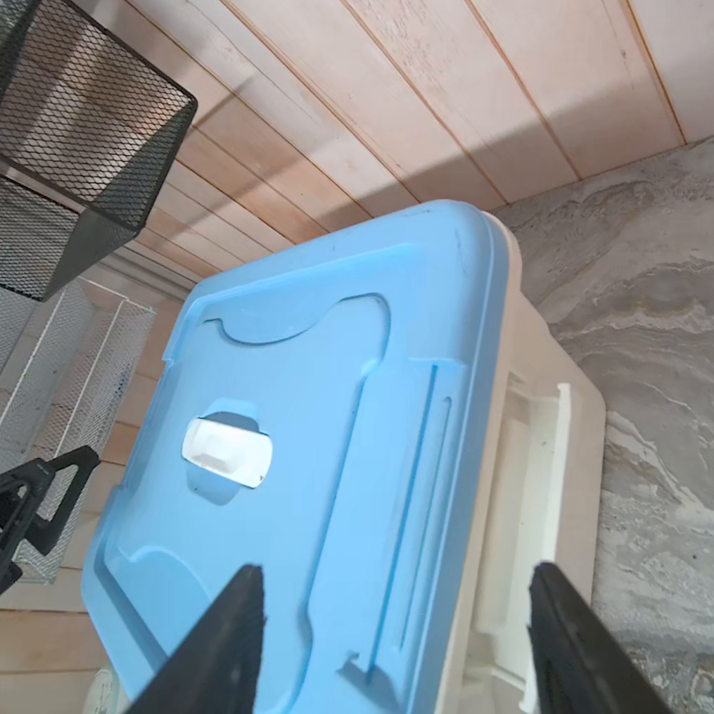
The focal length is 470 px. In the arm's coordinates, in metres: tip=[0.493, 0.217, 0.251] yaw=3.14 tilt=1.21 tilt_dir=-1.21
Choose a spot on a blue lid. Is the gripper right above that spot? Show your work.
Blue lid: pixel (331, 347)
Where the gripper would land: (706, 629)
Offset right in the image ≈ -0.084 m
Offset up in the image ≈ 0.110 m
Image right, in the arm's axes = (cos(yaw), sin(yaw)) = (cos(3.14), sin(3.14)) = (-1.000, 0.002)
Image up, in the arm's axes = (-sin(yaw), cos(yaw)) = (-0.002, -1.000)
Move = offset right × image right + offset up × image up = -0.084 × (-1.000, 0.002) + 0.110 × (-0.002, -1.000) = (0.084, -0.110) m
New position = tip + move = (0.493, 0.217) + (0.084, -0.110) = (0.577, 0.107) m
Length of the move = √(0.084² + (-0.110)²) = 0.138 m
Lined up (within 0.02 m)? 0.138 ≥ 0.02, so no
